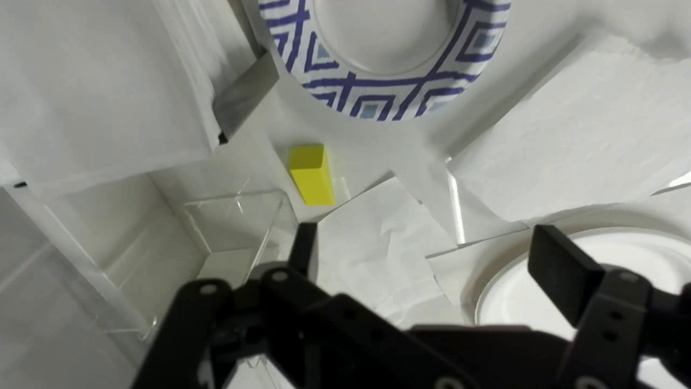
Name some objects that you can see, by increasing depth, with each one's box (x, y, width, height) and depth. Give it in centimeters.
- white paper stack: [0, 0, 254, 197], 20.4 cm
- blue patterned paper plate: [259, 0, 251, 121], 25.4 cm
- white plate: [259, 0, 251, 121], 29.5 cm
- clear plastic container: [0, 190, 146, 199], 29.9 cm
- white paper stack: [449, 31, 242, 190], 29.9 cm
- yellow block: [288, 145, 47, 60], 34.1 cm
- white paper sheet: [317, 178, 139, 145], 40.7 cm
- white plate: [475, 227, 216, 162], 41.3 cm
- clear plastic container: [183, 190, 115, 97], 42.3 cm

